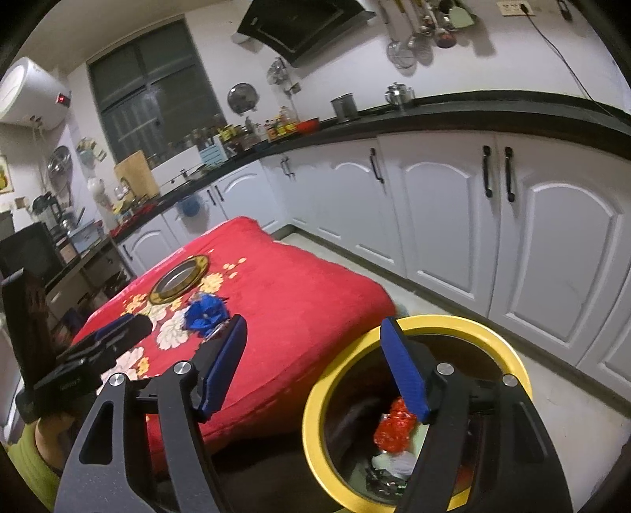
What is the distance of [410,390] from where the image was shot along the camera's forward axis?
0.075 meters

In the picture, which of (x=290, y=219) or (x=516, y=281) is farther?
(x=290, y=219)

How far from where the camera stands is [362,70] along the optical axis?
1.085 meters

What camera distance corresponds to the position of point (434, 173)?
1.888 ft

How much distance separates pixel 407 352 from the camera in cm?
8.6

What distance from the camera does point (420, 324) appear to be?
30.4 centimetres

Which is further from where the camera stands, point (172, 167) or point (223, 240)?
point (172, 167)

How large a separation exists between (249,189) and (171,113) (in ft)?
4.146

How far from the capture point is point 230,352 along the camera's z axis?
95 millimetres

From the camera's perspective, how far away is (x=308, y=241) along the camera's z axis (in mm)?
1773

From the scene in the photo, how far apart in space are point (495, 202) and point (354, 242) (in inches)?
31.68

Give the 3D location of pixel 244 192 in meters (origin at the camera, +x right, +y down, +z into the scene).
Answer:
(-0.514, -0.493, 1.706)

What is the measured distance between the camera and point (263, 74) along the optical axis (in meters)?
1.870

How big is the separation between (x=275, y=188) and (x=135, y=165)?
1355mm

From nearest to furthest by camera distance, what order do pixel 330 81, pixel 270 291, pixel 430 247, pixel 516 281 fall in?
pixel 270 291
pixel 516 281
pixel 430 247
pixel 330 81

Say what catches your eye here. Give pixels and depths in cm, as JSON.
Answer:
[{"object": "blue wrapper", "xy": [205, 312], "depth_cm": 35.2}, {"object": "red wrapper", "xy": [394, 430], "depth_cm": 29.7}]

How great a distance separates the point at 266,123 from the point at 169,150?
0.962 m

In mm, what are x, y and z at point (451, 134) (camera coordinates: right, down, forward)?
(331, -301, 459)
